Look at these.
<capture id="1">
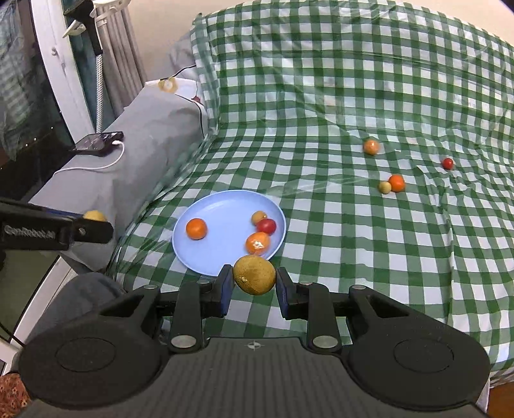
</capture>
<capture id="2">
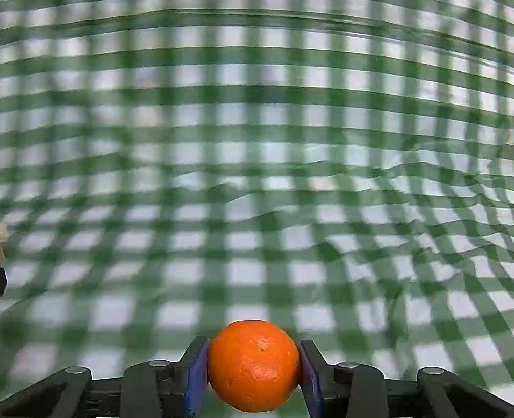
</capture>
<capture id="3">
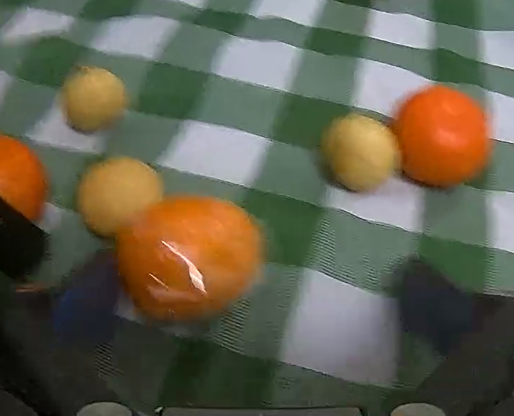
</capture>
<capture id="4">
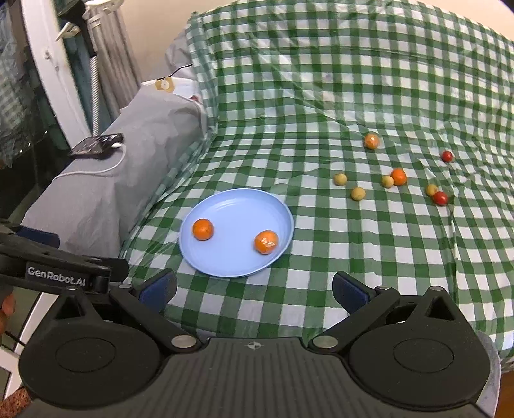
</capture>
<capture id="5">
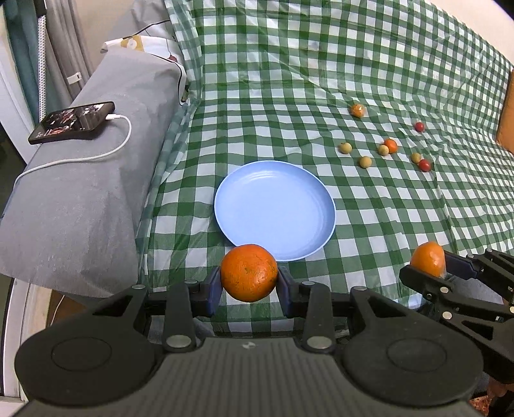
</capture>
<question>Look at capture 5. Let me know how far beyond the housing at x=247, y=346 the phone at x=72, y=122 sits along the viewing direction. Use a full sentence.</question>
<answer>The phone at x=72, y=122 is farther from the camera than the housing at x=247, y=346 by 20 cm.</answer>
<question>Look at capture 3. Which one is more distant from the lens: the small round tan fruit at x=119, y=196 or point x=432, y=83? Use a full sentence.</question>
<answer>Given the small round tan fruit at x=119, y=196 and point x=432, y=83, the farther one from the lens is point x=432, y=83.</answer>
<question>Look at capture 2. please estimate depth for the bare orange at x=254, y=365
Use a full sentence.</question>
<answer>Along the camera's viewing axis, the bare orange at x=254, y=365 is 11 cm out.</answer>
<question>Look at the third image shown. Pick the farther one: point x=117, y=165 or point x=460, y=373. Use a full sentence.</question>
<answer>Out of point x=117, y=165 and point x=460, y=373, the one further from the camera is point x=117, y=165.</answer>
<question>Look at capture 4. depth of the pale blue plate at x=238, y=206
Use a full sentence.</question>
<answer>The z-distance from the camera to the pale blue plate at x=238, y=206 is 47 cm.</answer>
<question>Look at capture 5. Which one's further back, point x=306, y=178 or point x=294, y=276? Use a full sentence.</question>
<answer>Ranking point x=306, y=178 and point x=294, y=276 by depth, the farther comes out as point x=306, y=178.</answer>
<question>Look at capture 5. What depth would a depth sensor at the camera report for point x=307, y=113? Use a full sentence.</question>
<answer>The distance from the camera to point x=307, y=113 is 57 cm.</answer>
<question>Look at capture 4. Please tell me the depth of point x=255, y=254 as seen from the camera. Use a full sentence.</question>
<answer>The photo places point x=255, y=254 at a depth of 39 cm.</answer>
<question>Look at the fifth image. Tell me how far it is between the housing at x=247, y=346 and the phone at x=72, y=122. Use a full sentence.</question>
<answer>The vector from the housing at x=247, y=346 to the phone at x=72, y=122 has a length of 38 cm.</answer>
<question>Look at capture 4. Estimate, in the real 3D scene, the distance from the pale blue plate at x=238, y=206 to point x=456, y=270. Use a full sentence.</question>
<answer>The distance from the pale blue plate at x=238, y=206 to point x=456, y=270 is 42 cm.</answer>
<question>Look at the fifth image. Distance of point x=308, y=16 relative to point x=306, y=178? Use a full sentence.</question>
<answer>The vector from point x=306, y=178 to point x=308, y=16 has a length of 50 cm.</answer>
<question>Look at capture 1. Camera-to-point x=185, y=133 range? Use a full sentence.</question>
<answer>Point x=185, y=133 has a depth from the camera of 60 cm.</answer>
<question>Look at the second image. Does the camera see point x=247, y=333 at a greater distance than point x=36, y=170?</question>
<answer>No.</answer>
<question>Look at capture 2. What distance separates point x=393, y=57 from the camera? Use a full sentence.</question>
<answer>Point x=393, y=57 lies at roughly 53 cm from the camera.</answer>
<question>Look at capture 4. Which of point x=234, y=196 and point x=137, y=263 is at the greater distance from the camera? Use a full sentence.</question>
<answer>Of point x=234, y=196 and point x=137, y=263, the one farther from the camera is point x=234, y=196.</answer>
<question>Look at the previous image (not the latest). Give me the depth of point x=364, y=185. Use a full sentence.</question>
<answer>Point x=364, y=185 appears at a camera distance of 47 cm.</answer>
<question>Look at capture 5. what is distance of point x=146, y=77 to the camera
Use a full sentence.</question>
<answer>Point x=146, y=77 is at a depth of 39 cm.</answer>
